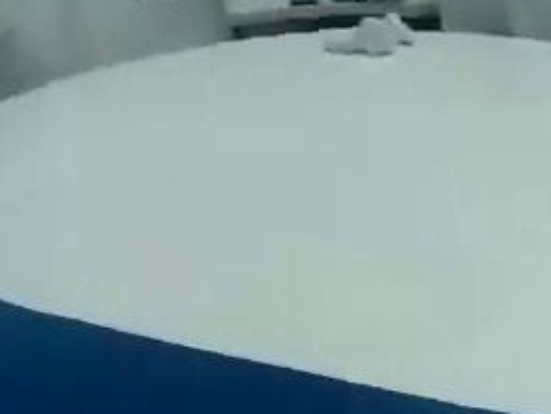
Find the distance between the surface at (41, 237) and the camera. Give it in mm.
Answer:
301 mm
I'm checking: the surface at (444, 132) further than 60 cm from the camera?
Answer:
Nope
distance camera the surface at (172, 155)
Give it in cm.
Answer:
38.6 cm
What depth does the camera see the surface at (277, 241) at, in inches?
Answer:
9.8 in
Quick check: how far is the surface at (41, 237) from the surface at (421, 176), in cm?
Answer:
27.6 cm
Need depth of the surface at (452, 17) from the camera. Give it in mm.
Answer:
1640 mm
